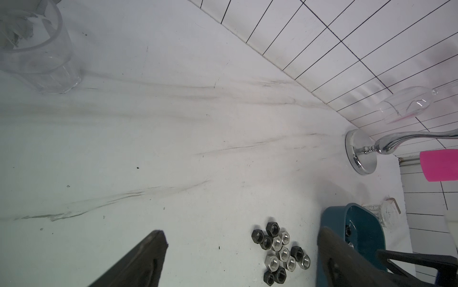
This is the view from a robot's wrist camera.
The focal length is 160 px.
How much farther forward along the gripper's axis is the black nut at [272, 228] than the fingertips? Ignoring sideways offset, the black nut at [272, 228] is ahead of the fingertips along the tool axis by 16 cm.
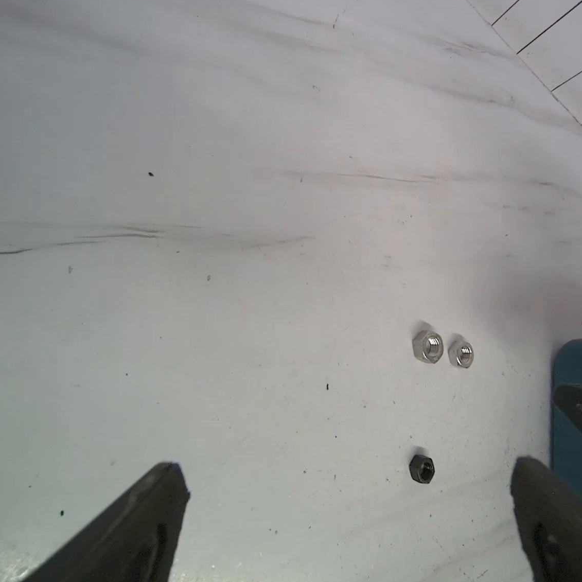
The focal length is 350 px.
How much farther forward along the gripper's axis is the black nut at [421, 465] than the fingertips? Ignoring sideways offset, the black nut at [421, 465] is ahead of the fingertips along the tool axis by 12 cm.
